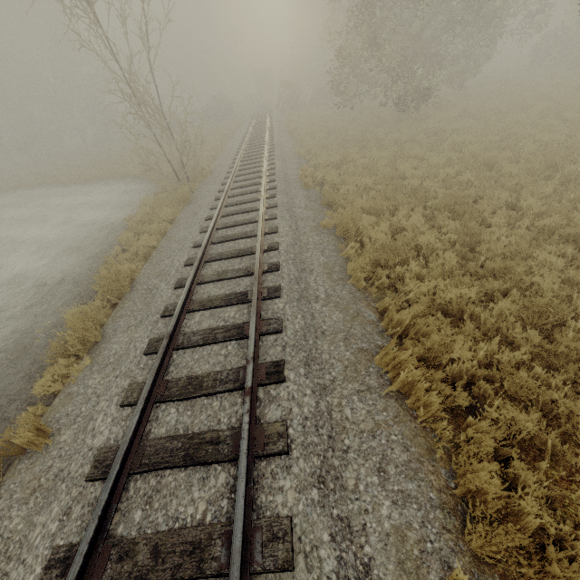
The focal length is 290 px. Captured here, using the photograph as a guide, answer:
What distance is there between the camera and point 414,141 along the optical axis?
1483 cm

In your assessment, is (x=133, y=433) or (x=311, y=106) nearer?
(x=133, y=433)

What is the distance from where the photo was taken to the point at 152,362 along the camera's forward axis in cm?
496

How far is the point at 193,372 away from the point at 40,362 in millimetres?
4655

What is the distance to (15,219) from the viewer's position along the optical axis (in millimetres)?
18156

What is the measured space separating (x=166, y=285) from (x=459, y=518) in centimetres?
670

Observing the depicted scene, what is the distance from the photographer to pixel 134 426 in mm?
3775

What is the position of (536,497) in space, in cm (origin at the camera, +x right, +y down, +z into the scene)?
(259, 219, 305)

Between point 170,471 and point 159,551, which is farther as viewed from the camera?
point 170,471

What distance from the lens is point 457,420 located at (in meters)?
4.01

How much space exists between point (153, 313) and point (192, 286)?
3.19 ft

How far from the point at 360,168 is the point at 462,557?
12.0 metres

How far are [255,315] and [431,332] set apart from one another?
119 inches

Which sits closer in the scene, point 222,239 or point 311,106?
point 222,239

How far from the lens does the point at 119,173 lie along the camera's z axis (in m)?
22.6

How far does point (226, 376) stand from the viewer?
4383 millimetres

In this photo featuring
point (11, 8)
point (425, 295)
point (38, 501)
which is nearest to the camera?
point (38, 501)

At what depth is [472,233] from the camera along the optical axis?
23.7 ft

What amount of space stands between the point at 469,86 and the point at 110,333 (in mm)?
32074

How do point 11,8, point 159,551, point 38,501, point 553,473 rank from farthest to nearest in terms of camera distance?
point 11,8, point 38,501, point 553,473, point 159,551

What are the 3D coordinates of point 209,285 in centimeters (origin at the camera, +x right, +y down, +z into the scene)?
(-183, -11, 662)

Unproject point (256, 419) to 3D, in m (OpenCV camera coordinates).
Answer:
(-0.43, 1.70, 3.81)
